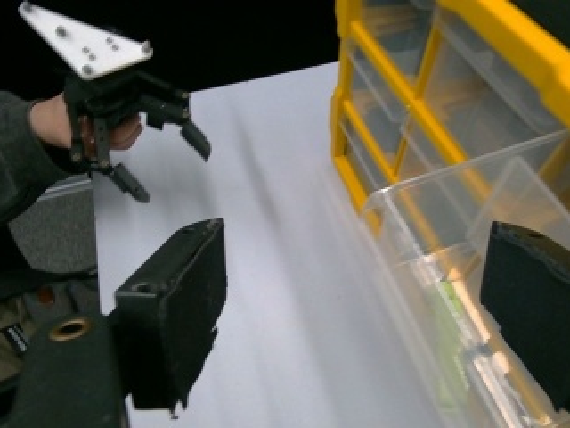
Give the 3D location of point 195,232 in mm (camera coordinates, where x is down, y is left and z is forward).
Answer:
(4, 21, 92)

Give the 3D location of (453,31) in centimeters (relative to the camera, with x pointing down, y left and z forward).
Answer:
(-11.2, -10.3, 22.8)

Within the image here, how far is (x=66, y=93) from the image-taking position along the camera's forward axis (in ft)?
1.196

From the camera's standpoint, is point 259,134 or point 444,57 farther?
point 259,134

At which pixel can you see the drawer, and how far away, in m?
[474,205], 0.191 m

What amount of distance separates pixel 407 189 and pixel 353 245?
322 mm

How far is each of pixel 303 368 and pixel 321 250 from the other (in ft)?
0.460

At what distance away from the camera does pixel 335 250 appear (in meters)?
0.477

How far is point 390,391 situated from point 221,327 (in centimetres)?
19.1

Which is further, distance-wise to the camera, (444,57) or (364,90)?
(364,90)

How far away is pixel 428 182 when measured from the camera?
0.540 ft

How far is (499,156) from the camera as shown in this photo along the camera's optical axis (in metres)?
0.166

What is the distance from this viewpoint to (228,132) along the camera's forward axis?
1.947ft

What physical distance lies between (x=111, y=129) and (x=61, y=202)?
3.418 feet

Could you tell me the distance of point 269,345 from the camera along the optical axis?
419 mm

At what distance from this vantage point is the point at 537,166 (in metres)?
0.188

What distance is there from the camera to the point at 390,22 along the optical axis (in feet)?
1.056

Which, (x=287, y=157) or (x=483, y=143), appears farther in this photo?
(x=287, y=157)
